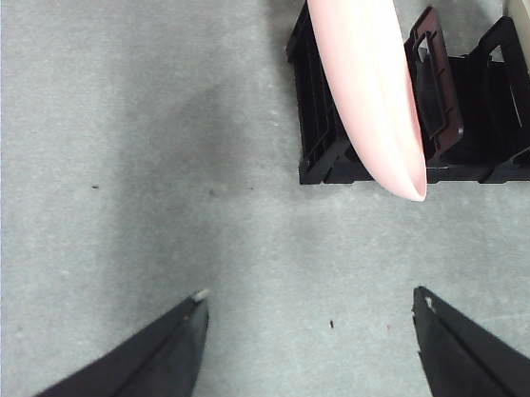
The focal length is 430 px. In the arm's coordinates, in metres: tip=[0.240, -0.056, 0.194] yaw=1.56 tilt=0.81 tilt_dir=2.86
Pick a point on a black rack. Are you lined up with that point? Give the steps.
Black rack: at (477, 102)
Spot straight below the gripper: (238, 352)
Gap right in the image: about 0.189 m
Gap up in the image: about 0.206 m
Image right, in the arm's axes = (cos(yaw), sin(yaw)) = (cos(1.56), sin(1.56)) = (0.011, 1.000)
Image up, in the arm's axes = (-sin(yaw), cos(yaw)) = (-1.000, 0.011)
Move = gap right * image right + gap up * image up = 0.189 * (0.011, 1.000) + 0.206 * (-1.000, 0.011) = (-0.204, 0.191) m
Goal = tip + move = (0.240, -0.056) + (-0.204, 0.191) = (0.036, 0.135) m
Length of the move = sqrt((-0.204)^2 + 0.191^2) = 0.279 m
Lined up (within 0.02 m)? 0.279 >= 0.02, so no
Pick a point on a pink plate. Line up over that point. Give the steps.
Pink plate: at (356, 27)
Spot straight below the gripper: (238, 352)
Gap right in the image: about 0.025 m
Gap up in the image: about 0.127 m
Image right, in the arm's axes = (cos(yaw), sin(yaw)) = (cos(1.56), sin(1.56)) = (0.011, 1.000)
Image up, in the arm's axes = (-sin(yaw), cos(yaw)) = (-1.000, 0.011)
Move = gap right * image right + gap up * image up = 0.025 * (0.011, 1.000) + 0.127 * (-1.000, 0.011) = (-0.127, 0.026) m
Goal = tip + move = (0.240, -0.056) + (-0.127, 0.026) = (0.113, -0.030) m
Length of the move = sqrt((-0.127)^2 + 0.026^2) = 0.130 m
Already lined up (within 0.02 m)? 0.130 >= 0.02, so no
